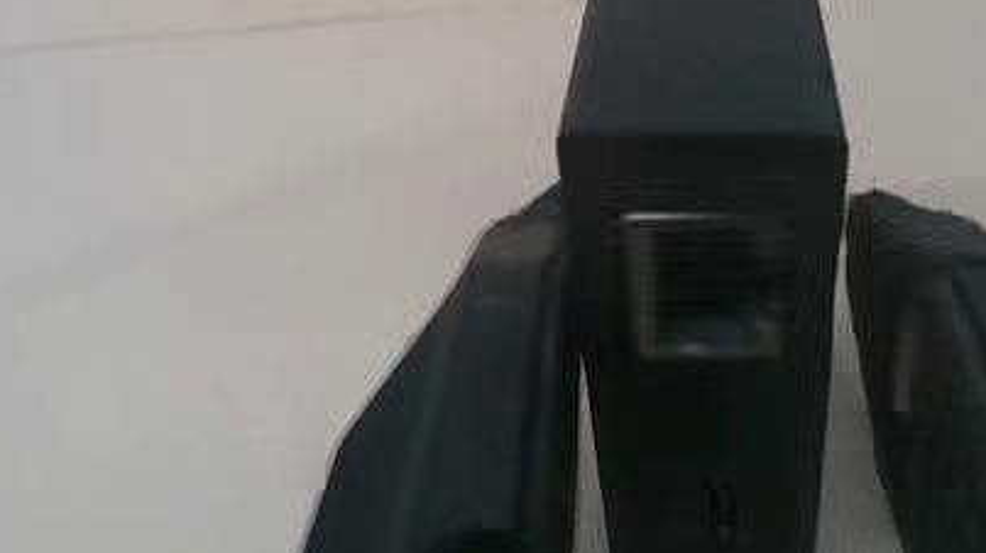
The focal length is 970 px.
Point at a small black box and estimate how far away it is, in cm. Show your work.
Location: (700, 143)
Opposite edges: (571, 244), (837, 244)
Size in the image = 837 − 571 = 266 px
True size ≈ 2.1 cm
Depth = focal length × true size / size in the image = 970 × 2.1 / 266 = 7.7 cm
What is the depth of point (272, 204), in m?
0.16
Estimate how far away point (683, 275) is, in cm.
7.9
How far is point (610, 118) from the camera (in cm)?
7.6
